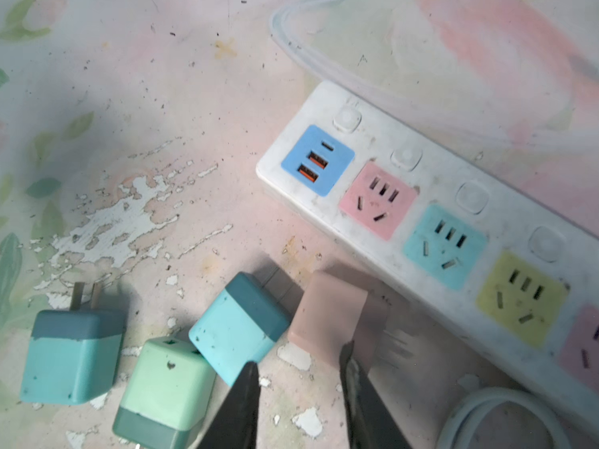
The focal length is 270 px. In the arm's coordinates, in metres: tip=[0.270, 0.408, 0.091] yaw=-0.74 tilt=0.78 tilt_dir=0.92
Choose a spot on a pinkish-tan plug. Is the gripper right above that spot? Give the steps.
Pinkish-tan plug: pixel (326, 310)
Where the gripper would land: (304, 353)
Gap right in the picture ≈ 0.012 m
Gap up in the picture ≈ 0.019 m
Picture right, in the arm's axes = (cos(yaw), sin(yaw)) = (cos(-0.74), sin(-0.74)) = (0.738, -0.674)
Picture up, in the arm's axes = (-sin(yaw), cos(yaw)) = (0.674, 0.738)
Move = gap right × picture right + gap up × picture up = 0.012 × (0.738, -0.674) + 0.019 × (0.674, 0.738) = (0.022, 0.006) m
New position = tip + move = (0.270, 0.408) + (0.022, 0.006) = (0.292, 0.414) m
Length of the move = √(0.022² + 0.006²) = 0.023 m
Lined up (within 0.02 m)? 0.023 ≥ 0.02, so no
